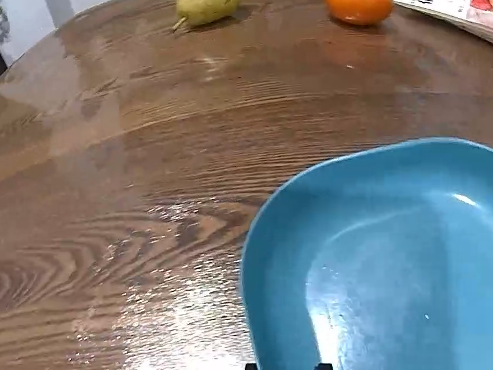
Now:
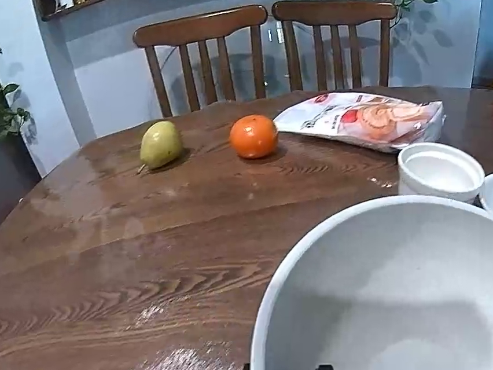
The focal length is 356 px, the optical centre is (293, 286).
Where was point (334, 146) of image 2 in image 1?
[453, 33]
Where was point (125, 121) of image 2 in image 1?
hidden
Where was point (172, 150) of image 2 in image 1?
[230, 0]
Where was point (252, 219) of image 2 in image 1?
[394, 106]
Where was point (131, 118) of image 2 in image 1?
hidden
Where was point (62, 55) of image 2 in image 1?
out of view
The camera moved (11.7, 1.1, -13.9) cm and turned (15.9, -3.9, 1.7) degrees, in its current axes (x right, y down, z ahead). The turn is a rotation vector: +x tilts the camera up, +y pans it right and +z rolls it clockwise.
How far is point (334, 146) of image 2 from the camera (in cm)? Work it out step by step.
Match in image 1: (453, 33)
Lens distortion: too large to triangulate
Depth ≈ 44.5 cm
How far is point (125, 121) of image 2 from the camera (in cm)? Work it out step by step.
Match in image 1: hidden, so can't triangulate
Depth ≈ 124.9 cm
